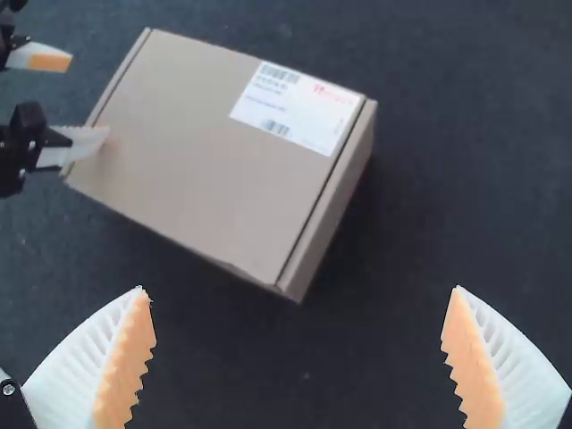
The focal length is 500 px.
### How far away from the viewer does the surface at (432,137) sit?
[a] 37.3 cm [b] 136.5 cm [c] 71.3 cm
a

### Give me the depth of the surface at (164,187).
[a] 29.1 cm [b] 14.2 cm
a

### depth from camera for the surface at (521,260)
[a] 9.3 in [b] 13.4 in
b

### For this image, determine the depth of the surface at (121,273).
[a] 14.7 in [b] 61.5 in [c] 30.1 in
a

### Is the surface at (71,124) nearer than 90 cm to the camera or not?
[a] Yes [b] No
a

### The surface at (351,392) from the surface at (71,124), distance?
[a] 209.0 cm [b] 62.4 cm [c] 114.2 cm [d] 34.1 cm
d

